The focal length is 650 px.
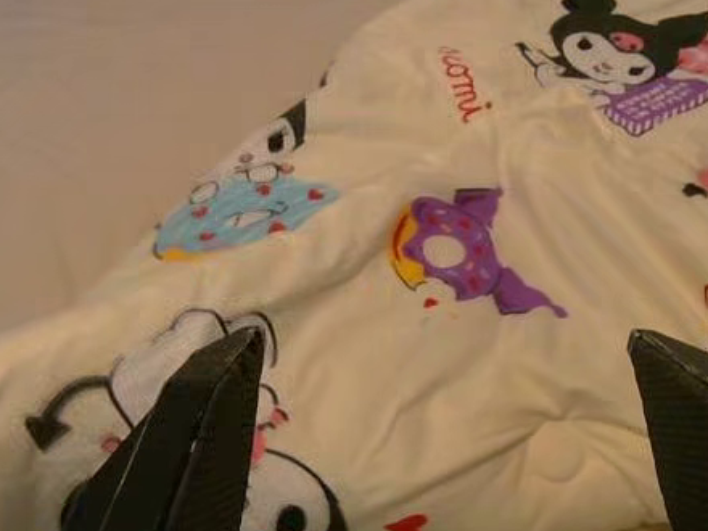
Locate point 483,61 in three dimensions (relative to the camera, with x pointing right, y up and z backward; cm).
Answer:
(13.8, 21.5, -69.1)

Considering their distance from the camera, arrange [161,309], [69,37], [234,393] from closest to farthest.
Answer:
[234,393] < [161,309] < [69,37]

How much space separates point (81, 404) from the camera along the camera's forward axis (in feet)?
1.150

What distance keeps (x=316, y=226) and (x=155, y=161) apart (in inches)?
10.85

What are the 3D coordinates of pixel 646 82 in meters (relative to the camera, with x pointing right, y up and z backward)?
(0.312, 0.195, -0.684)

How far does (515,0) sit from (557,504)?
594mm

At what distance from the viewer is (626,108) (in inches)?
25.95

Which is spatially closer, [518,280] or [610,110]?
[518,280]

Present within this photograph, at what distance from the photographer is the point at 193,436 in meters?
0.081

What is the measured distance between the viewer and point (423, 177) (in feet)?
1.545

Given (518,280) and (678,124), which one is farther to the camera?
(678,124)

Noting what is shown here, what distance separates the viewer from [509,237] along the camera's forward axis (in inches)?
18.45

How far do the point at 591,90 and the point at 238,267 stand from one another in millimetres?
476

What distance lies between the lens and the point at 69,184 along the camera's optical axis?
24.67 inches

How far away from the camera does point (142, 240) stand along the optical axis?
20.88 inches

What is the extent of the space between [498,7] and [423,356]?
51.8 cm

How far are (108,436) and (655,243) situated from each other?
1.177 feet

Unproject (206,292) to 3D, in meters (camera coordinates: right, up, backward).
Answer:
(-0.082, -0.015, -0.379)

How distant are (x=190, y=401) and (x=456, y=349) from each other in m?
0.325

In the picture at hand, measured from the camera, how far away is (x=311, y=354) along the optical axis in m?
0.384

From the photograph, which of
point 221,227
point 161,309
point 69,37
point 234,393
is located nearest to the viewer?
point 234,393

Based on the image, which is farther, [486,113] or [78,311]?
[486,113]

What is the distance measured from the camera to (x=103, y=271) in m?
0.546
